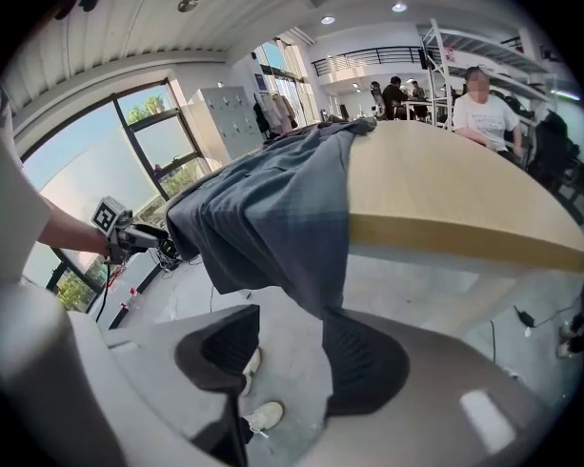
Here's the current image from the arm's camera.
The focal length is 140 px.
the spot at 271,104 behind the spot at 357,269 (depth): 65 inches
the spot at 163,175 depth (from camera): 65 inches
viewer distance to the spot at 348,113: 249 inches
